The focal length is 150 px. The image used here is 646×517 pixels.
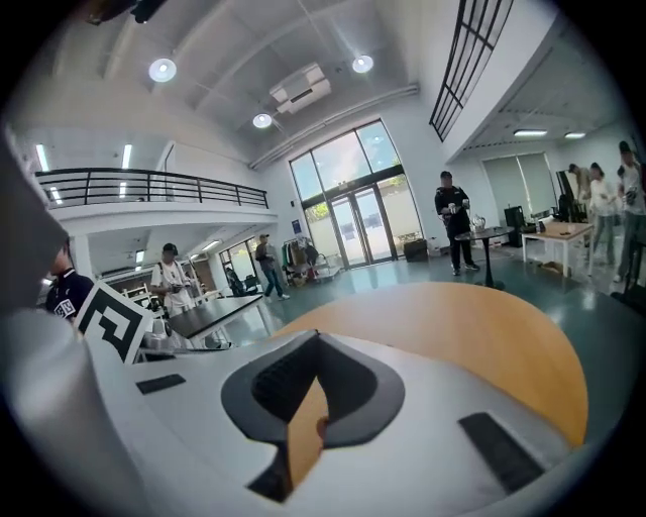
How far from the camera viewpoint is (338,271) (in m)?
4.343

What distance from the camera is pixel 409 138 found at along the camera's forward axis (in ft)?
9.711

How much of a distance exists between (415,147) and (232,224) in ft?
16.474

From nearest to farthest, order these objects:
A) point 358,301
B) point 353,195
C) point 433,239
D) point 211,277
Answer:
point 358,301, point 433,239, point 353,195, point 211,277

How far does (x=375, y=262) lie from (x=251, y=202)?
13.551 feet

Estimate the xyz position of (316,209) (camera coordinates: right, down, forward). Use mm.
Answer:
(-104, -1504, 4604)

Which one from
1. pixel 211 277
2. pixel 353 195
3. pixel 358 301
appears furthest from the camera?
pixel 211 277

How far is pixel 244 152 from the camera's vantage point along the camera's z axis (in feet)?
13.693

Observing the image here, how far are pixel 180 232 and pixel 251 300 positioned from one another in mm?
3189

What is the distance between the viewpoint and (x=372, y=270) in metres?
3.791

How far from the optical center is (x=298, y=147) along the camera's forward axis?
13.729 feet

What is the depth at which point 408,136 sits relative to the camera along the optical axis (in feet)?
9.692

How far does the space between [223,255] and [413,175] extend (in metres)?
7.345

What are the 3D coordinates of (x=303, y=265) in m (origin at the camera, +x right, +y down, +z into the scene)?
(-0.496, 0.215, 4.553)

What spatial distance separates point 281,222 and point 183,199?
2.914 m

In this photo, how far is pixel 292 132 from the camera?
388.7cm

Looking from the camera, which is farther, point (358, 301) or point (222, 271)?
point (222, 271)

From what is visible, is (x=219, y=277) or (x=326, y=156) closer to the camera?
(x=326, y=156)

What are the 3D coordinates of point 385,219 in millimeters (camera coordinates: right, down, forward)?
(1778, -1044, 3900)

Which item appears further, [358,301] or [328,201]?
[328,201]

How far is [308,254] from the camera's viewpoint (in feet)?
14.497

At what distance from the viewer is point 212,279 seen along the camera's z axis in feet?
18.744

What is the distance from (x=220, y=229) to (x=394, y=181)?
16.774 ft
